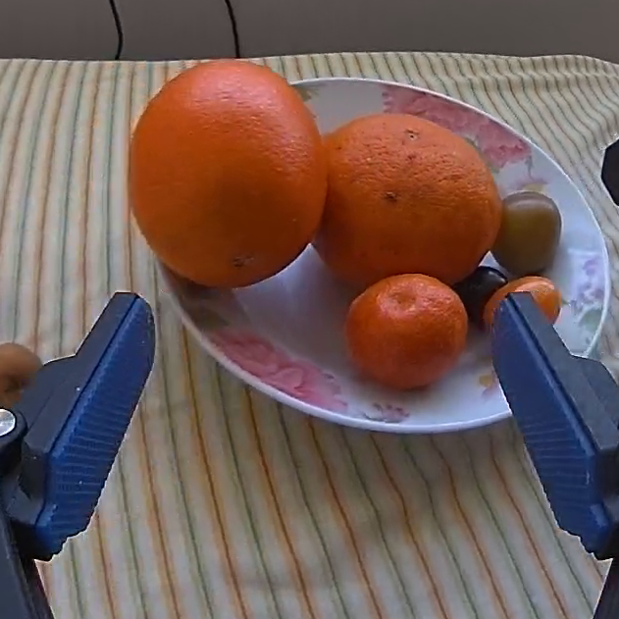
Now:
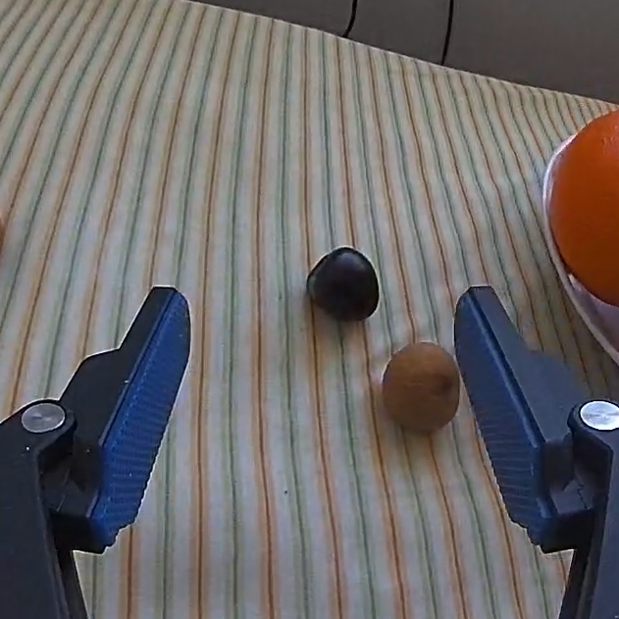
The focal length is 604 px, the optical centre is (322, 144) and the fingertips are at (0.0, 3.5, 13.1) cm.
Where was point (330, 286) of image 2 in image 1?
out of view
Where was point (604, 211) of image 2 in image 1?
[161, 182]
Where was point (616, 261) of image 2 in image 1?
[177, 233]
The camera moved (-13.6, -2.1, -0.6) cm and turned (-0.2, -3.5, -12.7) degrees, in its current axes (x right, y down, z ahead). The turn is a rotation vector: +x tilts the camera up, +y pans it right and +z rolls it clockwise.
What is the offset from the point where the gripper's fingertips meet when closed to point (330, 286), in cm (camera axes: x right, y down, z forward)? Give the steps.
In image 1: out of view, so can't triangulate
Estimated depth ≈ 19.2 cm
Right of the camera = (x - centre x) · depth / focal length = (330 - 322) · 19.2 / 604 = 0.3 cm
Down from the camera = (y - centre y) · depth / focal length = (286 - 144) · 19.2 / 604 = 4.5 cm
From the fingertips = (right, down, depth) - fingertips = (0.3, 4.5, 19.2) - (0.0, 3.5, 13.1) = (0.3, 1.0, 6.1) cm
Between the fingers? no
